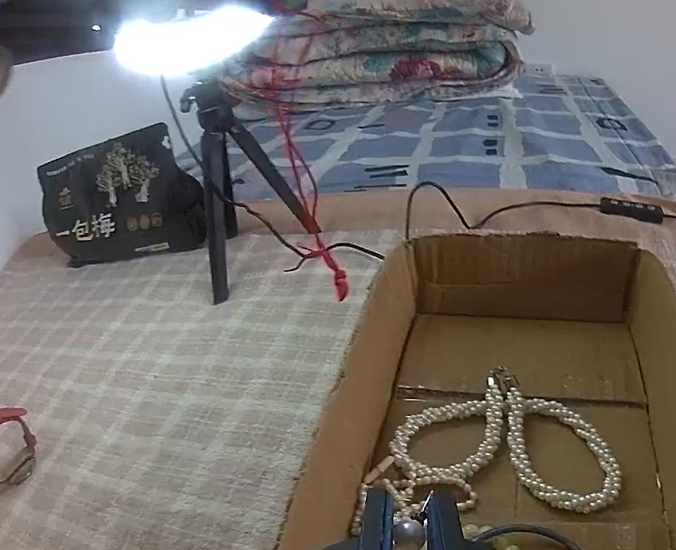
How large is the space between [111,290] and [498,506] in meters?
0.46

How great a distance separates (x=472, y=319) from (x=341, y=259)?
15.7 cm

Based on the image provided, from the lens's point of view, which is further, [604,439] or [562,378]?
[562,378]

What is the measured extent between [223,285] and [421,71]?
83.0 centimetres

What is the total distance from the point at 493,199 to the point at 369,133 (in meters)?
0.44

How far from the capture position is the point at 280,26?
1059 mm

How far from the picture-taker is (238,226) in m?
0.58

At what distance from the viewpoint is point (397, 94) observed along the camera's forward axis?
3.619ft

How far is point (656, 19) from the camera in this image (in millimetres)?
1144

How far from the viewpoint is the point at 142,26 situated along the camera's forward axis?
0.16 metres

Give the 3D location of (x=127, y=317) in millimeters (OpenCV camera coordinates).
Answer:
(-208, 34, 454)

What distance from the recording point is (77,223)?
1.890ft

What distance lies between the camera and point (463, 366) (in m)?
0.30

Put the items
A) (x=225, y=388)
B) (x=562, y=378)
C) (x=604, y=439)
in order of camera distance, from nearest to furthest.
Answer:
1. (x=604, y=439)
2. (x=562, y=378)
3. (x=225, y=388)

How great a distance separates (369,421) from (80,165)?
1.663ft

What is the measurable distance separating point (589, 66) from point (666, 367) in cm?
144.4

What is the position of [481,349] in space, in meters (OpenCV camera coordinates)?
(0.093, 0.047, 0.306)

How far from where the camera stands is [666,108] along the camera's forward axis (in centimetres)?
128.1

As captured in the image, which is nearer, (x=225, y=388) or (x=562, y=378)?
(x=562, y=378)

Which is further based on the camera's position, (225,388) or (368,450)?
(225,388)

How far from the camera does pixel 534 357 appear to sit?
11.38 inches

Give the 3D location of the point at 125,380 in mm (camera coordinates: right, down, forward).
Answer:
(-175, 78, 367)

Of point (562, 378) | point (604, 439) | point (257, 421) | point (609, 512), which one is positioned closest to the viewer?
point (609, 512)
